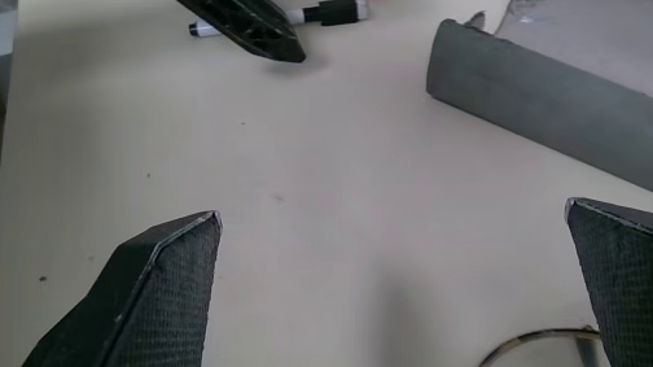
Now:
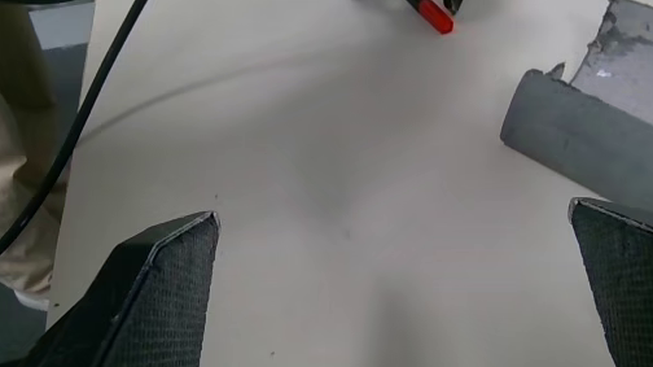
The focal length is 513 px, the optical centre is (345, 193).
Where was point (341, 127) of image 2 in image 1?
[271, 96]
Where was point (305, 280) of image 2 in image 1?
[237, 245]
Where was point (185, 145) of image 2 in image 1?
[116, 128]
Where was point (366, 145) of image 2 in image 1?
[295, 111]
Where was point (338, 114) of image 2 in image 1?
[268, 83]
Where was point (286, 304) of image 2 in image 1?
[220, 269]
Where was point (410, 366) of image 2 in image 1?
[341, 315]
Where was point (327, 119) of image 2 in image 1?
[256, 90]
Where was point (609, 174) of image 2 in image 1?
[529, 115]
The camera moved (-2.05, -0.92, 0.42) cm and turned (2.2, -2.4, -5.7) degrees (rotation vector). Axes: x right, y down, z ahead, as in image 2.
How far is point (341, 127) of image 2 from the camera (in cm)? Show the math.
Same point in image 1: (271, 96)
Lens distortion: small
With the camera's turn undone = (271, 96) rotated by (-2.2, 2.4, 5.7) degrees = (302, 111)
Disparity in x = 302 − 341 = -39 px
Pixels from centre = 302 − 345 = -43 px
Depth = (focal length × move right − pixels from centre × move ahead) ÷ disparity = (513 × (-2.05) − (-43) × 0.42) ÷ (-39) = (-1051.65 − (-18.06)) ÷ (-39) = -1033.59 ÷ (-39) = 26.5 cm
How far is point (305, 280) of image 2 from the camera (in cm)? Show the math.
Same point in image 1: (237, 245)
Lens distortion: small
With the camera's turn undone = (237, 245) rotated by (-2.2, 2.4, 5.7) degrees = (253, 255)
Disparity in x = 253 − 305 = -52 px
Pixels from centre = 253 − 345 = -92 px
Depth = (focal length × move right − pixels from centre × move ahead) ÷ disparity = (513 × (-2.05) − (-92) × 0.42) ÷ (-52) = (-1051.65 − (-38.64)) ÷ (-52) = -1013.01 ÷ (-52) = 19.5 cm
